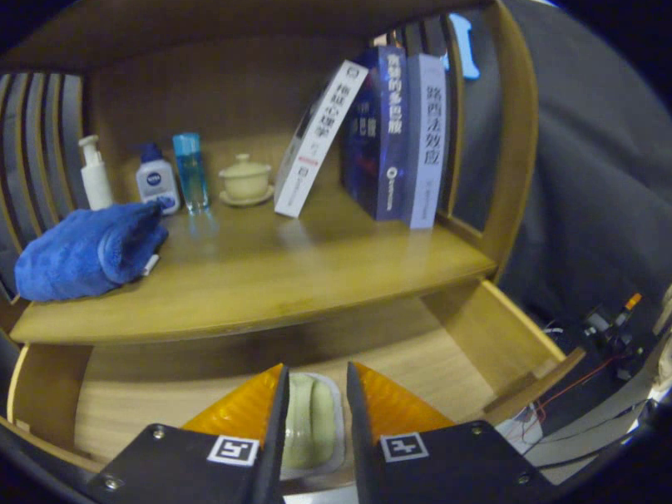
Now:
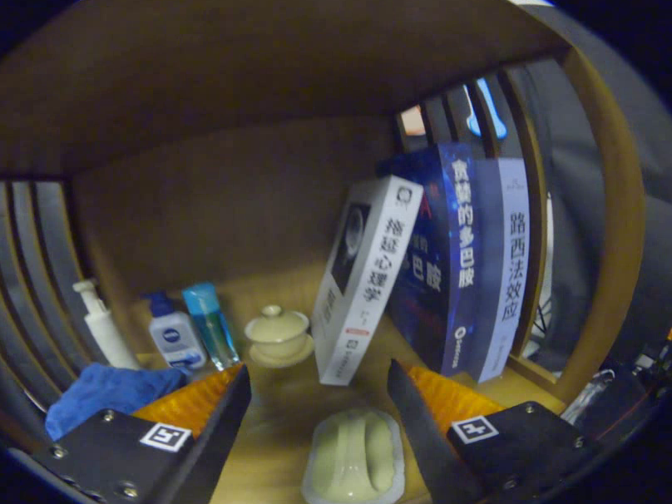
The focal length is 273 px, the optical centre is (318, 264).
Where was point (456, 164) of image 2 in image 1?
[390, 56]
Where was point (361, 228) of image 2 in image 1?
[321, 96]
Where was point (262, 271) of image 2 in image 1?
[238, 137]
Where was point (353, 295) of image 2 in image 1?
[307, 132]
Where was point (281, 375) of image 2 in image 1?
[242, 211]
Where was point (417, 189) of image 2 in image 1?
[364, 70]
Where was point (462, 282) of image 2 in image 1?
[392, 129]
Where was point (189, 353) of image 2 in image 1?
[165, 197]
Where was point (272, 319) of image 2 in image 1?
[241, 163]
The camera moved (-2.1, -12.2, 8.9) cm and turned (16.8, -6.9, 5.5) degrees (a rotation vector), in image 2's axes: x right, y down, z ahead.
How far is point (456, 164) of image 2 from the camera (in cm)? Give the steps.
Match in image 1: (390, 56)
Lens distortion: too large to triangulate
Depth ≈ 18.9 cm
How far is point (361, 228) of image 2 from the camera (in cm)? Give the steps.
Match in image 1: (321, 96)
Lens distortion: too large to triangulate
Depth ≈ 28.0 cm
